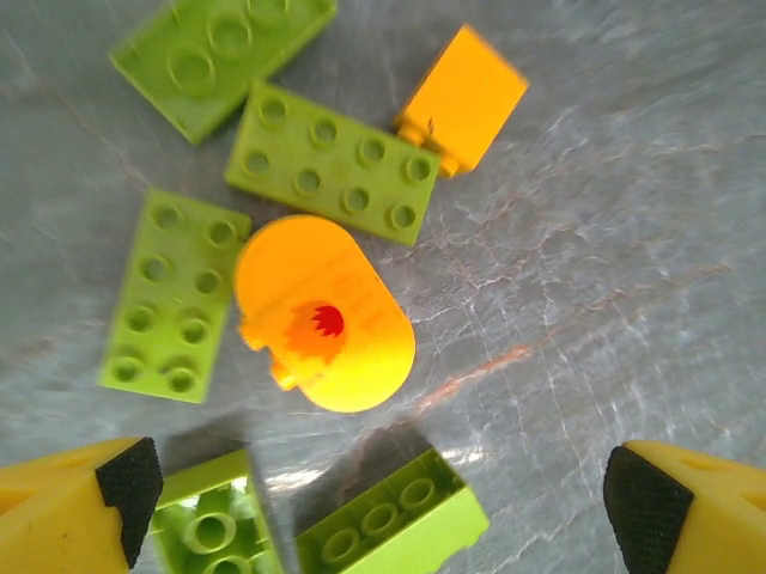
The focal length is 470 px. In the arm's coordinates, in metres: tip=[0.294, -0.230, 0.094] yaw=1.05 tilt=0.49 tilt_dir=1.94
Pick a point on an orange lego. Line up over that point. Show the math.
Orange lego: pixel (339, 337)
Spot straight below the gripper: (332, 392)
Offset right in the image: about 0.002 m
Offset up in the image: about 0.017 m
Image right, in the arm's axes = (cos(yaw), sin(yaw)) = (cos(1.05), sin(1.05)) = (0.498, 0.867)
Image up, in the arm's axes = (-sin(yaw), cos(yaw)) = (-0.867, 0.498)
Move = offset right * image right + offset up * image up = 0.002 * (0.498, 0.867) + 0.017 * (-0.867, 0.498) = (-0.014, 0.010) m
Goal = tip + move = (0.294, -0.230) + (-0.014, 0.010) = (0.280, -0.220) m
Distance to move = sqrt((-0.014)^2 + 0.010^2) = 0.017 m
Lined up before moving (within 0.02 m)? 0.017 < 0.02, so yes
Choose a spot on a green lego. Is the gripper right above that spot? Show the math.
Green lego: pixel (171, 311)
Spot straight below the gripper: (332, 392)
Offset right in the image: about -0.047 m
Offset up in the image: about 0.025 m
Image right, in the arm's axes = (cos(yaw), sin(yaw)) = (cos(1.05), sin(1.05)) = (0.498, 0.867)
Image up, in the arm's axes = (-sin(yaw), cos(yaw)) = (-0.867, 0.498)
Move = offset right * image right + offset up * image up = -0.047 * (0.498, 0.867) + 0.025 * (-0.867, 0.498) = (-0.045, -0.028) m
Goal = tip + move = (0.294, -0.230) + (-0.045, -0.028) = (0.249, -0.258) m
Distance to move = sqrt((-0.045)^2 + (-0.028)^2) = 0.053 m
Lined up (within 0.02 m)? 0.053 >= 0.02, so no
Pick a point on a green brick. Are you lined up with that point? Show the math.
Green brick: pixel (304, 156)
Spot straight below the gripper: (332, 392)
Offset right in the image: about -0.005 m
Offset up in the image: about 0.072 m
Image right, in the arm's axes = (cos(yaw), sin(yaw)) = (cos(1.05), sin(1.05)) = (0.498, 0.867)
Image up, in the arm's axes = (-sin(yaw), cos(yaw)) = (-0.867, 0.498)
Move = offset right * image right + offset up * image up = -0.005 * (0.498, 0.867) + 0.072 * (-0.867, 0.498) = (-0.065, 0.032) m
Goal = tip + move = (0.294, -0.230) + (-0.065, 0.032) = (0.229, -0.198) m
Distance to move = sqrt((-0.065)^2 + 0.032^2) = 0.072 m
Lined up (within 0.02 m)? 0.072 >= 0.02, so no
